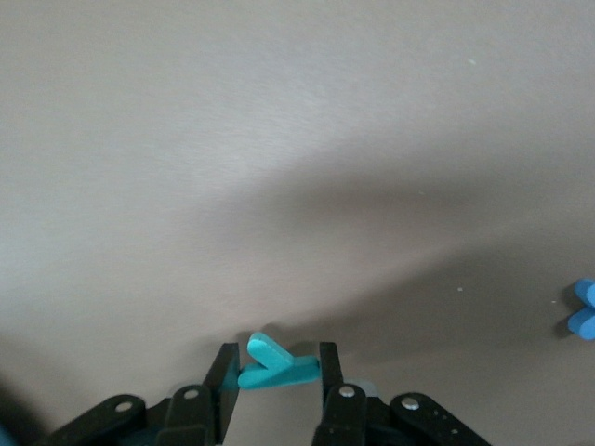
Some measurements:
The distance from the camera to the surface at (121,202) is 16.7 centimetres.
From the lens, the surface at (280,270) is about 16.5 centimetres away.
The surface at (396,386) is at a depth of 16.8 centimetres.
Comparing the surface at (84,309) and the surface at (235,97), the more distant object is the surface at (84,309).
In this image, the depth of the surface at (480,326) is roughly 16.0 centimetres.
